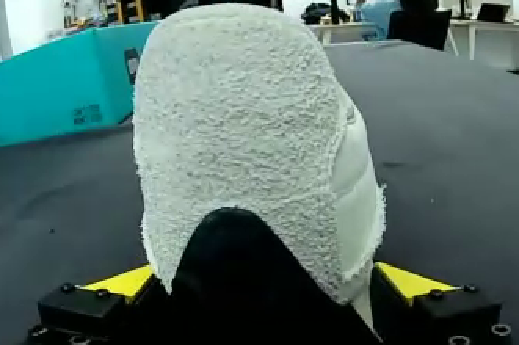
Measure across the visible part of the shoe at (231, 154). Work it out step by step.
Real span ≈ 7.1 cm
Edge pixels: (133, 142), (373, 173)
Span in pixels = √((373 - 133)² + (173 - 142)²) = 242 px
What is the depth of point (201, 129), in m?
0.084
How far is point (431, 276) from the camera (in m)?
0.129
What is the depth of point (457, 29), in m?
2.731
